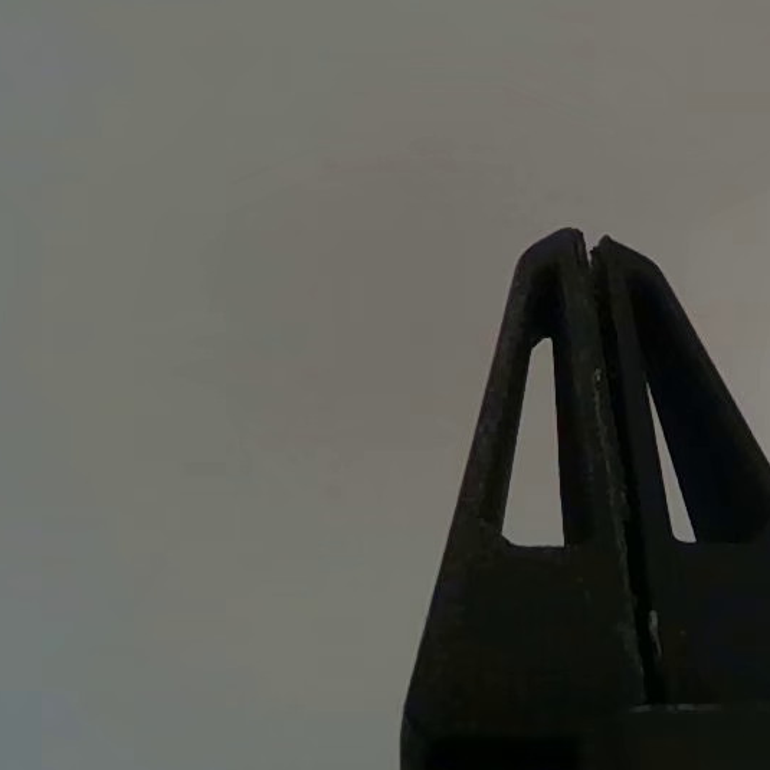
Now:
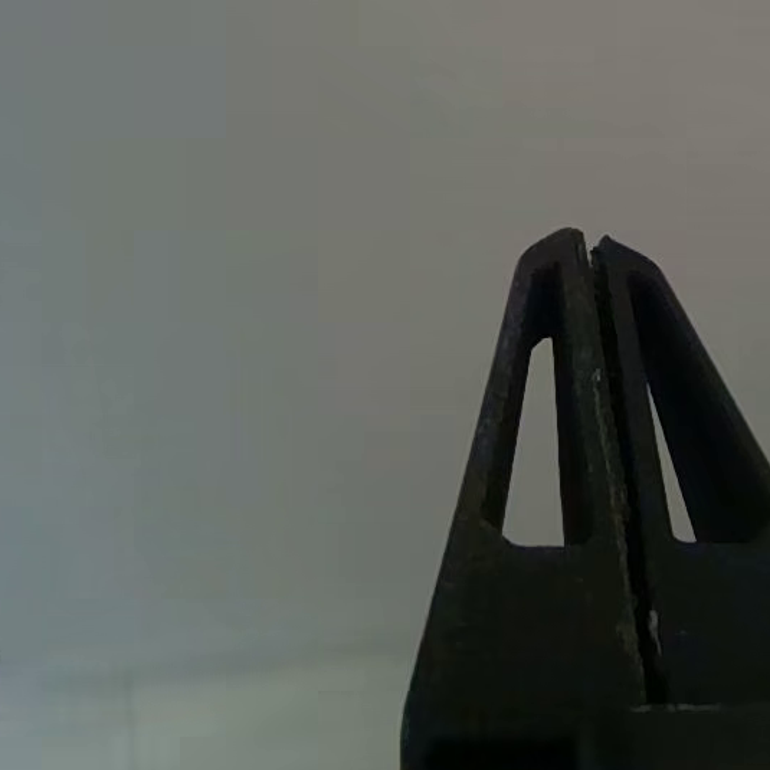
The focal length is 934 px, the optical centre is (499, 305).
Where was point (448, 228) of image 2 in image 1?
[143, 748]
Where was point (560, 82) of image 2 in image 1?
[230, 666]
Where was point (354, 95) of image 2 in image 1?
[7, 688]
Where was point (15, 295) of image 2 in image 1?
out of view
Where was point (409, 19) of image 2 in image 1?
[49, 645]
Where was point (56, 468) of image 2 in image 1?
out of view
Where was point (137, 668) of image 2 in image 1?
out of view
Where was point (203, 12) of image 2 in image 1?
out of view
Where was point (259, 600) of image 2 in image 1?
out of view
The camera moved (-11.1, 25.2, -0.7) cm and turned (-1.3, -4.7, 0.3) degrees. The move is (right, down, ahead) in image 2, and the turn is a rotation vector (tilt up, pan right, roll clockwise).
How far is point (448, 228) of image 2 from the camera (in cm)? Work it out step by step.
In image 1: (143, 748)
Lens distortion: small
Corrected for the turn = (143, 748) rotated by (1.3, 4.7, -0.3) degrees = (234, 712)
Disparity in y = 712 - 228 = 484 px
Pixels from centre = 712 - 305 = 407 px
Depth = (focal length * move down - pixels from centre * move ahead) / disparity = (934 * 25.2 - 407 * (-0.7)) / 484 = (23536.8 - (-284.9)) / 484 = 23821.7 / 484 = 49.2 cm
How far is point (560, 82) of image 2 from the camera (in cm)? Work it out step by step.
In image 1: (230, 666)
Lens distortion: small
Corrected for the turn = (230, 666) rotated by (1.3, 4.7, -0.3) degrees = (315, 636)
Disparity in y = 636 - 82 = 554 px
Pixels from centre = 636 - 305 = 331 px
Depth = (focal length * move down - pixels from centre * move ahead) / disparity = (934 * 25.2 - 331 * (-0.7)) / 554 = (23536.8 - (-231.7)) / 554 = 23768.5 / 554 = 42.9 cm
